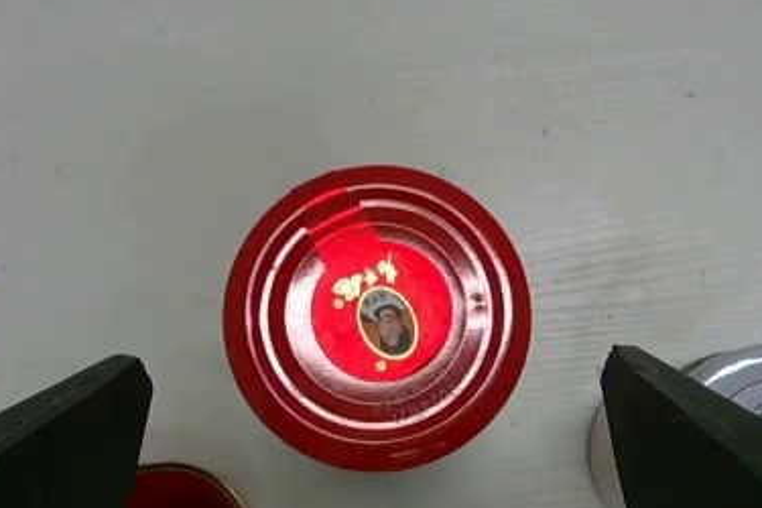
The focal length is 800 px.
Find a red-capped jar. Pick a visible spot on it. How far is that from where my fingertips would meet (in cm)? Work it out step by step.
Where the fingertips would meet: at (372, 371), depth ≈ 14.9 cm
Red-capped jar: at (376, 295), depth ≈ 17.1 cm
Ahead = object depth - fingertip depth = 17.1 - 14.9 = 2.2 cm
Right of the fingertips ≈ 0.0 cm
Down from the fingertips ≈ -1.3 cm
Distance = √(ahead² + right² + down²) = √(2.2² + 0.0² + (-1.3)²) = 2.6 cm
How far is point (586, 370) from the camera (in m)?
0.300
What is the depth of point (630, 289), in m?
0.306
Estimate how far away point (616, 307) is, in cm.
30.4
